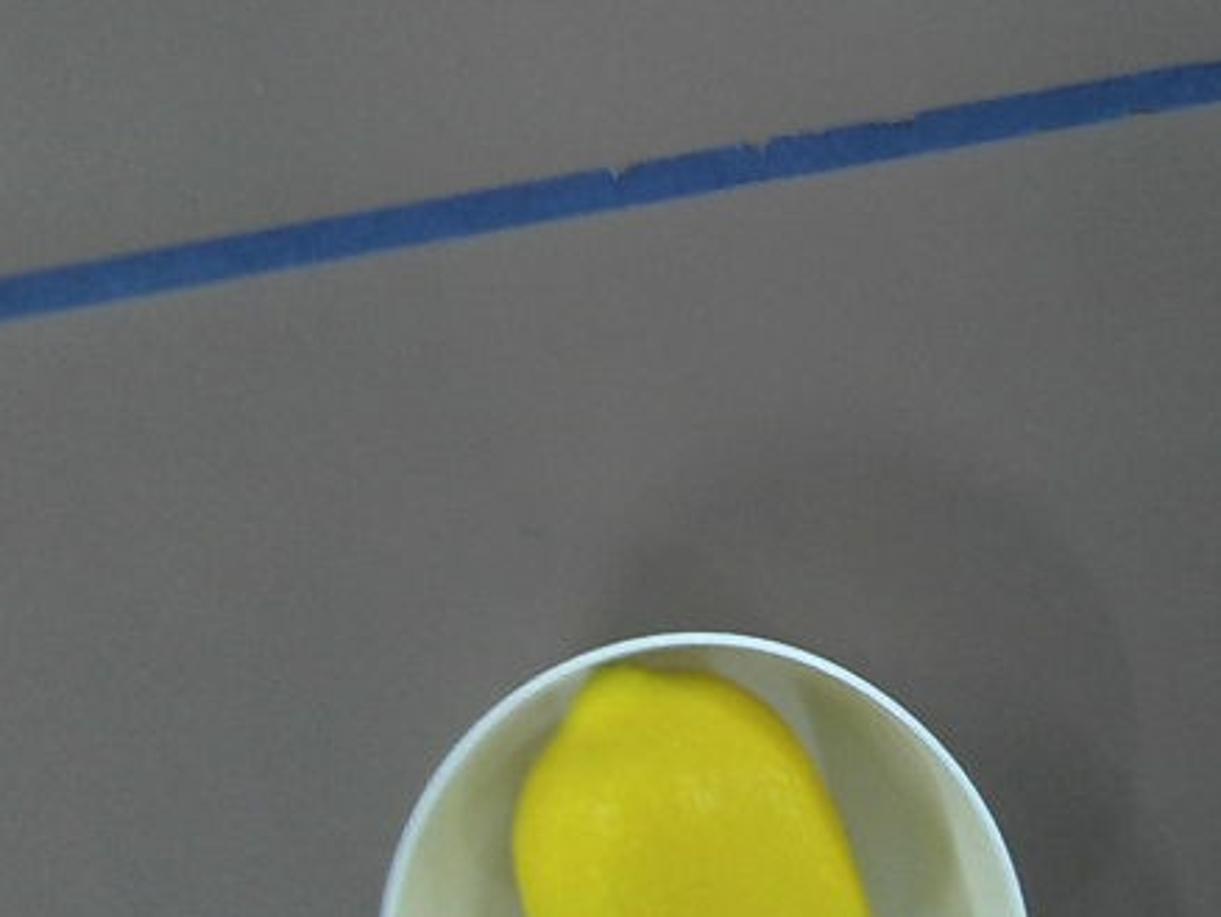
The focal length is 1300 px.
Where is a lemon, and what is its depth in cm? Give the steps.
Position in the image: (678, 823)
Edge pixels: (519, 805), (832, 805)
Size in the image = 832 - 519 = 313 px
Actual size ~ 5.9 cm
Distance from the camera = focal length * actual size / size in the image = 1300 * 5.9 / 313 = 24.5 cm
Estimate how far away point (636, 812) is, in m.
0.236
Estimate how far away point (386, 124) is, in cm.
29.1
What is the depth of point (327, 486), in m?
0.285
